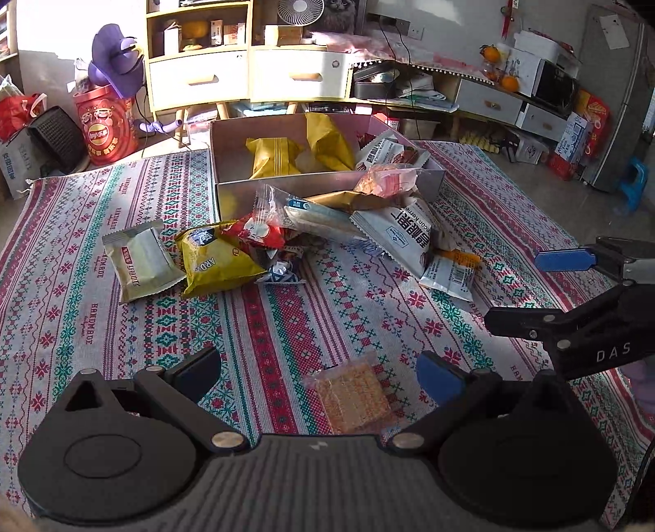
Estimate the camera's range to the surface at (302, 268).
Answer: 25 centimetres
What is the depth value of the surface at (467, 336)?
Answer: 22 centimetres
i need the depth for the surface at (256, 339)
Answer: 20 centimetres
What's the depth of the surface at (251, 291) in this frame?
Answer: 23 centimetres
